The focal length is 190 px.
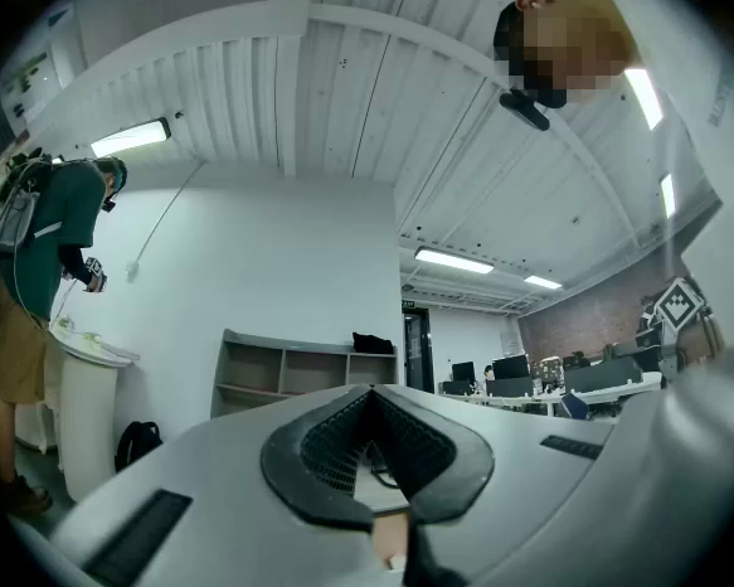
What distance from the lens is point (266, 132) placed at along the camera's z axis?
1.203 metres

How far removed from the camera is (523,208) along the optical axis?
5.771ft

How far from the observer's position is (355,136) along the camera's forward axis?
1.285m

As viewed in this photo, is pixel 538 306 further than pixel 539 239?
Yes

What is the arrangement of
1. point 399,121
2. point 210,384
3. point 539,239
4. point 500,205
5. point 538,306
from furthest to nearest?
point 538,306, point 539,239, point 500,205, point 399,121, point 210,384

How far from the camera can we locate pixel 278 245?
116.6cm

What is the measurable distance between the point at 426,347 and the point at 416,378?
76.4cm

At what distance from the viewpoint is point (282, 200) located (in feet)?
4.327

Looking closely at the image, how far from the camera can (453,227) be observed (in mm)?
2092

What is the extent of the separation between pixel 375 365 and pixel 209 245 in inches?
51.95

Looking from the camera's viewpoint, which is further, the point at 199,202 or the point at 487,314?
the point at 487,314

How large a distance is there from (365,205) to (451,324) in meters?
3.740

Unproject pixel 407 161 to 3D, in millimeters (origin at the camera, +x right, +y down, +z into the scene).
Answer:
(363, -1190, 1480)

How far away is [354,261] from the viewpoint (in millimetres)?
1262

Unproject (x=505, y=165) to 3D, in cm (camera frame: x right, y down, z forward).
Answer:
(127.6, -117.3, 130.2)

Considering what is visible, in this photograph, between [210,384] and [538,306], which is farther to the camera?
[538,306]

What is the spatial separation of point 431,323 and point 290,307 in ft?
12.218

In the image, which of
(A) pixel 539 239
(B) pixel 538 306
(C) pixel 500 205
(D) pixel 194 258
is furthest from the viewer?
(B) pixel 538 306

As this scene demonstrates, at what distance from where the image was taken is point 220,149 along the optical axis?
1.239 m

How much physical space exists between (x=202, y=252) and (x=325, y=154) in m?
1.276

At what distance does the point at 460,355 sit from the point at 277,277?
4263 mm

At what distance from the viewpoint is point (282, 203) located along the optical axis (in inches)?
51.49

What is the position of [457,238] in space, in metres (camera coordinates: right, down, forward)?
(1.243, -0.749, 2.389)
